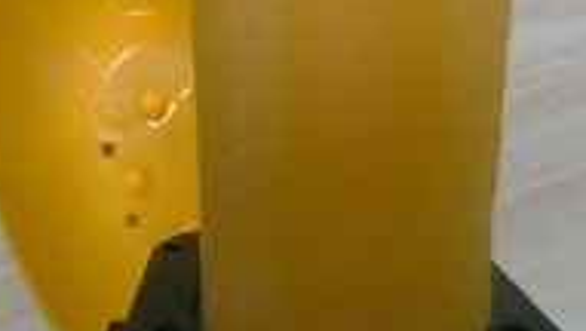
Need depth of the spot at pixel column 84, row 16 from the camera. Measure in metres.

Estimated at 0.17 metres.

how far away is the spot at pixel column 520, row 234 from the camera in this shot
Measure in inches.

9 inches or so.

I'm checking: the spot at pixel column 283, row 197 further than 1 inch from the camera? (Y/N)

Y

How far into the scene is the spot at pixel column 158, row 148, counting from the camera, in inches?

7 inches, roughly.

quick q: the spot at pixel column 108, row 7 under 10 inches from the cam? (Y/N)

Y

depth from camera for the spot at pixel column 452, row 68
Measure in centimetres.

Its depth is about 6 centimetres.

